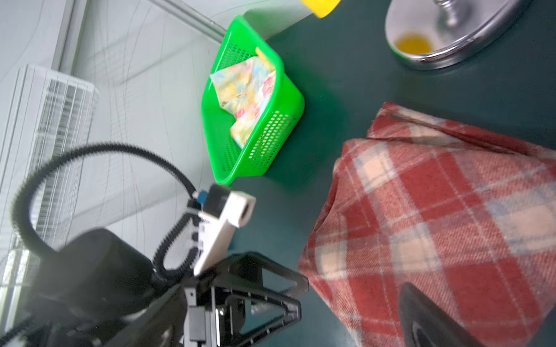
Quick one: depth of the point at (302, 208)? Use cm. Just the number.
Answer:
38.6
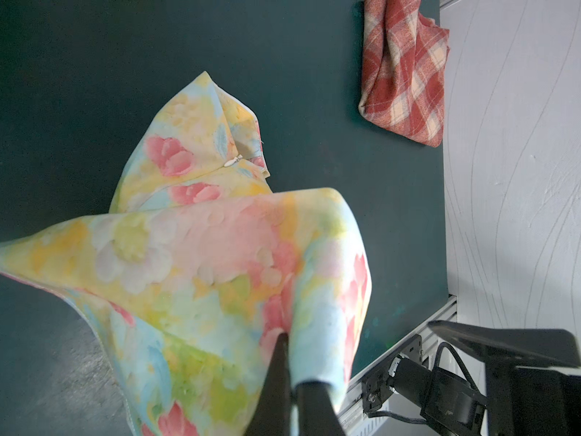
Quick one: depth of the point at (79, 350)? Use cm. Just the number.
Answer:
21.4
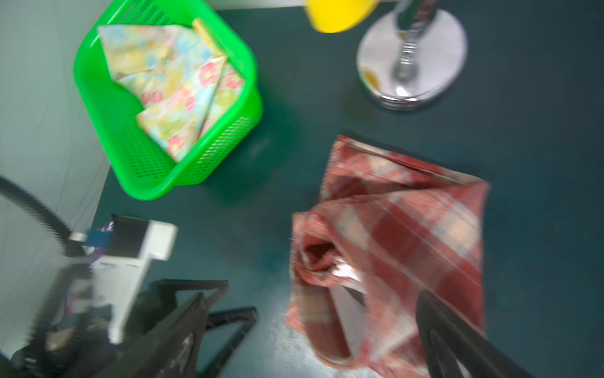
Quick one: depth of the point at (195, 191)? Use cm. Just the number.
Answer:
40.9
